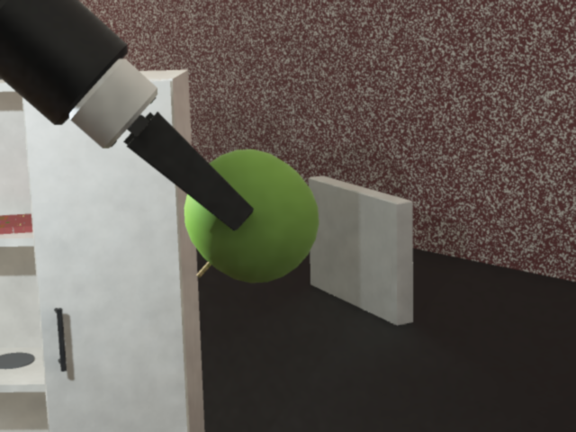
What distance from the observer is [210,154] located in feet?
17.53

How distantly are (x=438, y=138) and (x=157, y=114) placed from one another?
3771 mm

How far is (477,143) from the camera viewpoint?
4.10 meters

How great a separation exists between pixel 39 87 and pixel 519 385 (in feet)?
8.25

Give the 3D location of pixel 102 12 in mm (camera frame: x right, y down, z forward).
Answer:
(-1031, -1131, 5850)

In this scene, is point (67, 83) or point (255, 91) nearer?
point (67, 83)

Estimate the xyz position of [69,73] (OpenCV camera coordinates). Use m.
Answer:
(-0.113, -0.074, 0.544)

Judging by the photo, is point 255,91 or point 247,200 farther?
point 255,91

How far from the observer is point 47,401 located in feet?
6.49

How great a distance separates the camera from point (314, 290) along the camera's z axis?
3.85m

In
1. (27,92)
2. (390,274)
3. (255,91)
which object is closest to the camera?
(27,92)

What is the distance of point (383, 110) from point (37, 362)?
8.198ft

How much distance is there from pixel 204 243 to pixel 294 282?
3.40 m

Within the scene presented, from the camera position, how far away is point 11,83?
1.829 ft

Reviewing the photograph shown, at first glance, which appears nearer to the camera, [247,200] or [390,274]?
[247,200]

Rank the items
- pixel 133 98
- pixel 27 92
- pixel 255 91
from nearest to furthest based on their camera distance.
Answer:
pixel 133 98
pixel 27 92
pixel 255 91

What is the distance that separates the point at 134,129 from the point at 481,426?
88.77 inches

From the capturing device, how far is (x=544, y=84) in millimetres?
3831

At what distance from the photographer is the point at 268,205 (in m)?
0.56

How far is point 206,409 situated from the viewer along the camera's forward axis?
277.5 cm

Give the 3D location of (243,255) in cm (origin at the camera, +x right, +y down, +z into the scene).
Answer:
(-2.4, 2.1, 56.6)

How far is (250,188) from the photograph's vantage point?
0.56m

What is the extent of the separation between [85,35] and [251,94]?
14.806 ft
